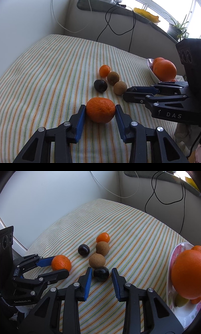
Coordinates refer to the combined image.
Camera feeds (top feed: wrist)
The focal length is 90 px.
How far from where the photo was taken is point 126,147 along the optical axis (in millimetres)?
97

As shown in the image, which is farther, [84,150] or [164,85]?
[164,85]

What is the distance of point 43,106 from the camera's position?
106 mm

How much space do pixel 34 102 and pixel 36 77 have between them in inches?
2.13

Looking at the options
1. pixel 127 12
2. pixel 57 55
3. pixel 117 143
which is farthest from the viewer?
pixel 127 12

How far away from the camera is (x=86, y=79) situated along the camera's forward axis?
0.171 meters

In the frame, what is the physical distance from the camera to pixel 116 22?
16.03 inches

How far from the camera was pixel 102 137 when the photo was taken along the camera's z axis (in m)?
0.102

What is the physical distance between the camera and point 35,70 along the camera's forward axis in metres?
0.144

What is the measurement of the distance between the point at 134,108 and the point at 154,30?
53.8 centimetres

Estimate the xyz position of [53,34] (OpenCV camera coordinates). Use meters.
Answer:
(-0.186, -0.186, 0.279)

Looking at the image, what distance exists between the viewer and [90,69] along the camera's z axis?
196mm

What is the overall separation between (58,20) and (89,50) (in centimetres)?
27.1

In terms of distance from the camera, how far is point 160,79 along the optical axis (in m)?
0.199

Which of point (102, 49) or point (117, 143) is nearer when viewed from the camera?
point (117, 143)

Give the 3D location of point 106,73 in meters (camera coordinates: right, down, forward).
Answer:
(0.013, -0.017, 0.185)

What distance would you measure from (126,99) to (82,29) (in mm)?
422
